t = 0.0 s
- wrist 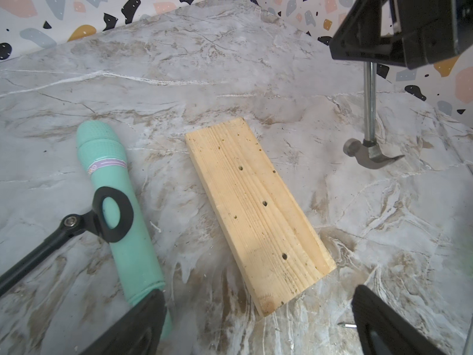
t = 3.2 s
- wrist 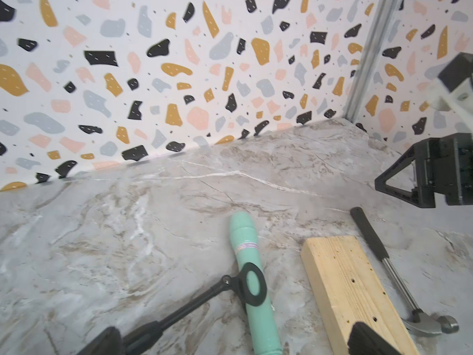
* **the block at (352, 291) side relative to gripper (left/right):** Right
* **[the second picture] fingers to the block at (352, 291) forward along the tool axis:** 15.6 centimetres
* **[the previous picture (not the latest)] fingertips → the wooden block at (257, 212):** 10.7 centimetres
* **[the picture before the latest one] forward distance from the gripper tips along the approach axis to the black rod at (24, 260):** 5.8 centimetres
